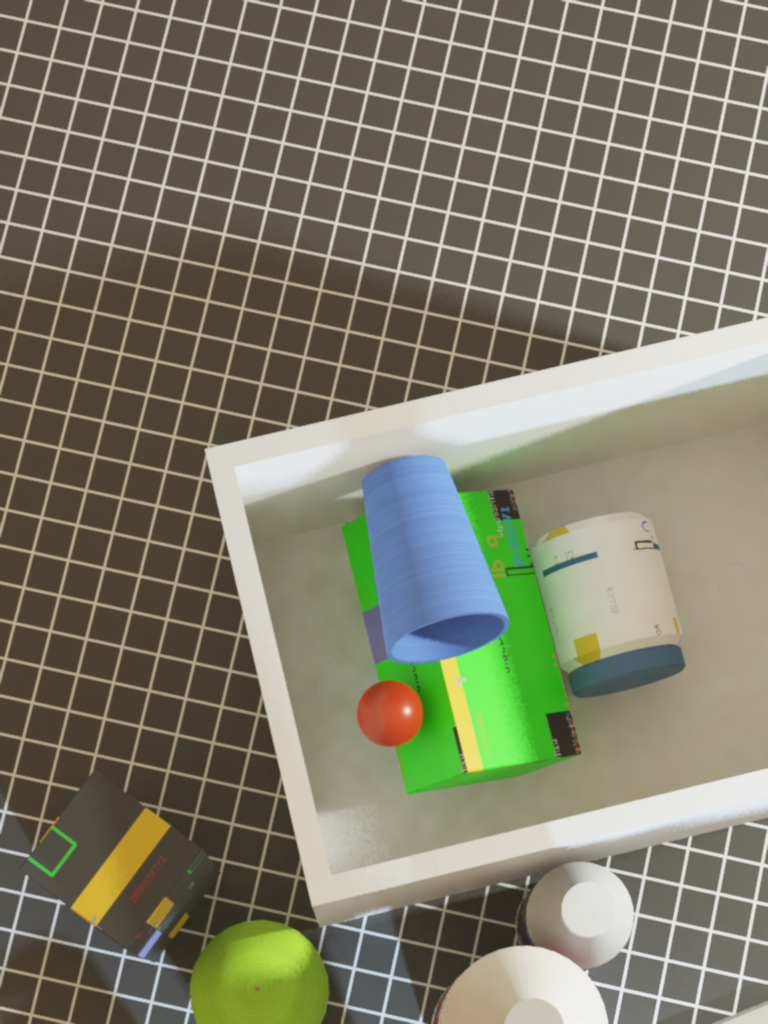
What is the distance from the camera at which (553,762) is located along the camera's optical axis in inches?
60.83

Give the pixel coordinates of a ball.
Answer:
(390, 713)

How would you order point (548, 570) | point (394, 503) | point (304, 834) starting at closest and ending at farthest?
point (304, 834), point (394, 503), point (548, 570)

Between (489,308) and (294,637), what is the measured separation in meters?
0.253

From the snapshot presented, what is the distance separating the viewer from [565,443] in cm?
154.6

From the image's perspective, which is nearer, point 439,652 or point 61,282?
point 439,652

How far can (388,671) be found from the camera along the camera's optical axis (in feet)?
5.015

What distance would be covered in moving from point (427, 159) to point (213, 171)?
0.143 metres

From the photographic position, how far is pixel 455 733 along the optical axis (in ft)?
4.870

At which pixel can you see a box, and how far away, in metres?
(121,868), 1.388 metres

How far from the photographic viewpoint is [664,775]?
1.582m

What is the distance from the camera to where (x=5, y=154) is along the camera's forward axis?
1.671 metres

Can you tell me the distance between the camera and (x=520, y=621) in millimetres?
1541

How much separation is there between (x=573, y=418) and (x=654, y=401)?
0.166ft

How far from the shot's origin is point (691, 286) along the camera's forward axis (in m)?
1.654

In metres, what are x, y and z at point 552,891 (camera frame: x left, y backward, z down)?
(-0.096, -1.428, 0.216)

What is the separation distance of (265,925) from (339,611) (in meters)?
0.212

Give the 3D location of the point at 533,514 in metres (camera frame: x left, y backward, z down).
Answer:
(-0.096, -1.618, 0.002)
